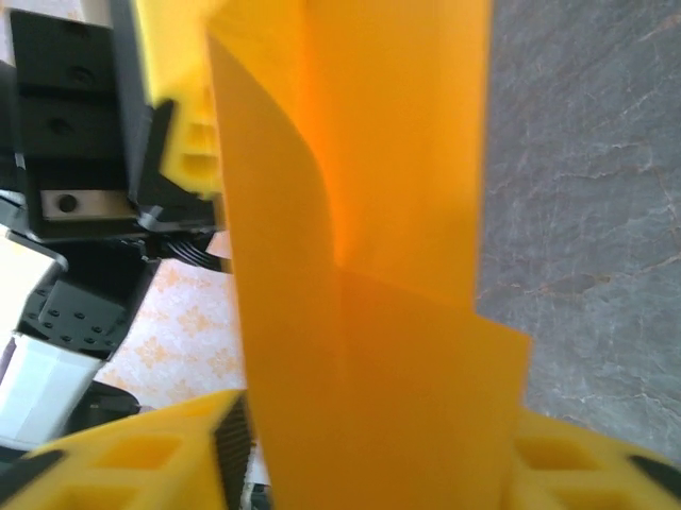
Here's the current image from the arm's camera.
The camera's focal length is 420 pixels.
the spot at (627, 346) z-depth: 26.5 centimeters.
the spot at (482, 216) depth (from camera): 49.1 centimeters.
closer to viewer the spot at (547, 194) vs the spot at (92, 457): The spot at (92, 457).
